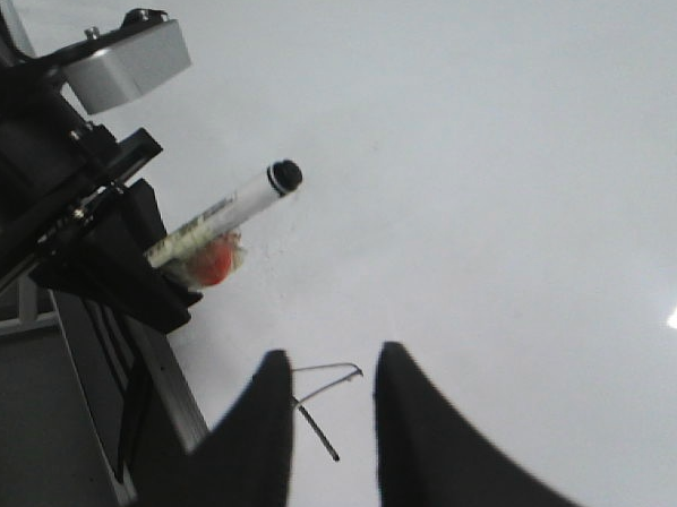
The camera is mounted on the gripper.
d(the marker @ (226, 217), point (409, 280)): 6 in
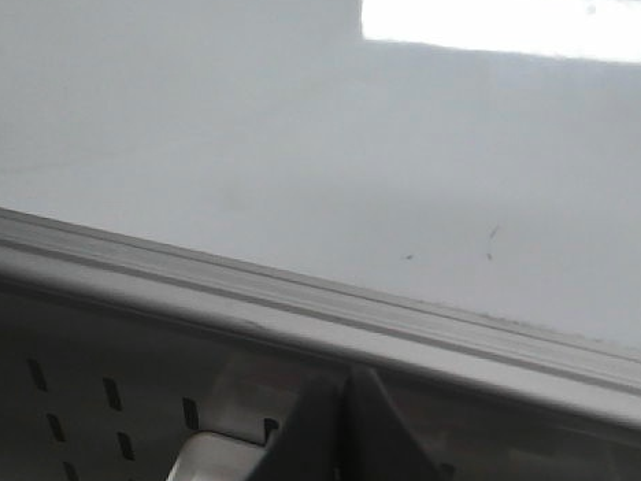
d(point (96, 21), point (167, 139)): 2 in
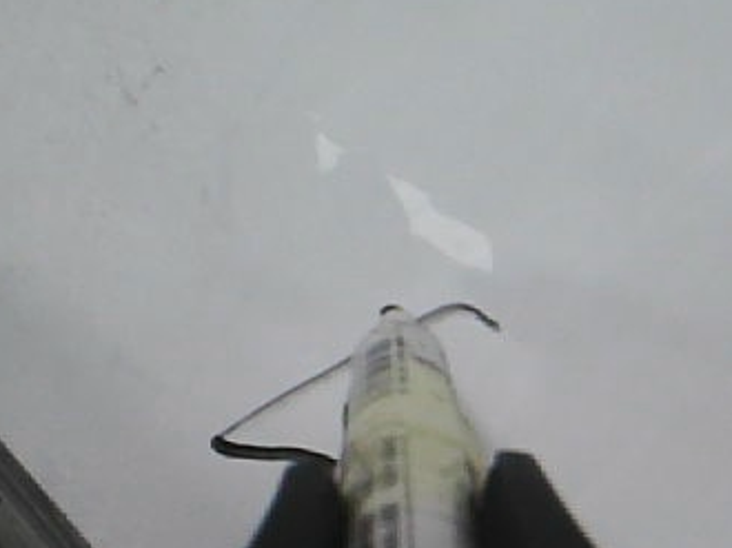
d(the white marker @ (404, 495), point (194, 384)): 7 in
